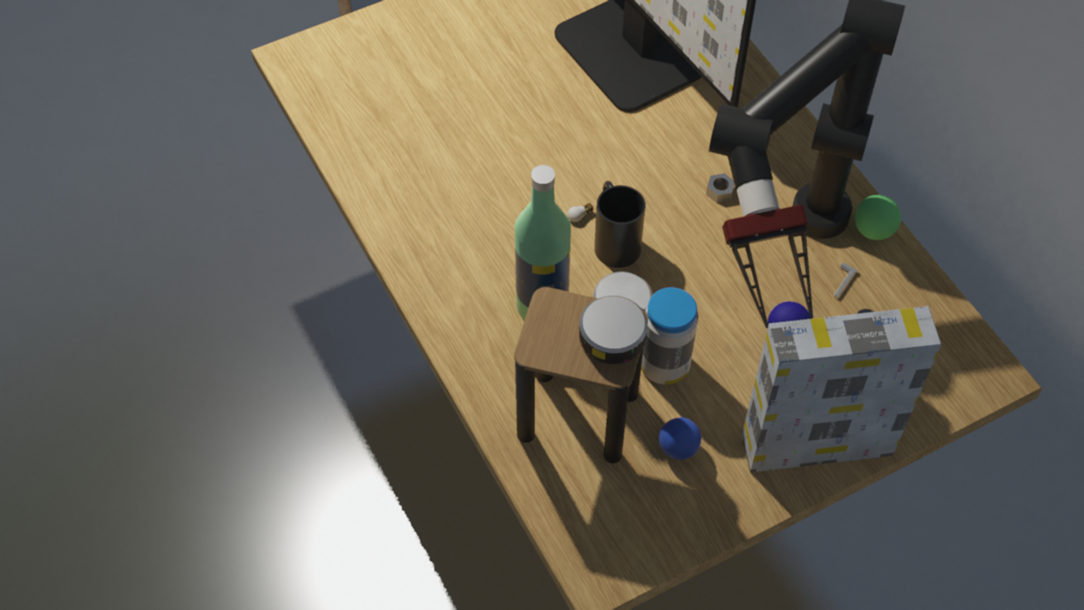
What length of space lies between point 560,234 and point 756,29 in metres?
1.515

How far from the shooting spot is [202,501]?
8.694 feet

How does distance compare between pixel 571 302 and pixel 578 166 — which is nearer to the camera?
pixel 571 302

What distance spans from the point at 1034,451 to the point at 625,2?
1.143 m

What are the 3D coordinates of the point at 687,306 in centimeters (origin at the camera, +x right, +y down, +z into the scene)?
(19.2, 0.2, 194.8)

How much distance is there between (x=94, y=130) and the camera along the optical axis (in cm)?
312.6

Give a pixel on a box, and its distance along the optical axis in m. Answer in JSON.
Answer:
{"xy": [837, 387], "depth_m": 1.807}

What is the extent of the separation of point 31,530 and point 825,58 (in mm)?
1630

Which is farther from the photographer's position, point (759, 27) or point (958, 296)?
point (759, 27)

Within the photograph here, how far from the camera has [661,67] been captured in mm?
2364

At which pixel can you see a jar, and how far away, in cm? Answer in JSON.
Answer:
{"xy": [670, 335], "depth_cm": 194.3}

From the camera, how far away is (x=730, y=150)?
6.330ft

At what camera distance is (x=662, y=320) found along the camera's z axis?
1.935 metres

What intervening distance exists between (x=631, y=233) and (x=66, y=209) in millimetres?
1436

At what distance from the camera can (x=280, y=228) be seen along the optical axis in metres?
2.985

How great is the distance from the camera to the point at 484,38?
241.2 cm

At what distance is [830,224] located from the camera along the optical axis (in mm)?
2162

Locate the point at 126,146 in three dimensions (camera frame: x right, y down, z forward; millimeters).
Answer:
(-877, -334, 3102)

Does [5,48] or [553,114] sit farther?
[5,48]
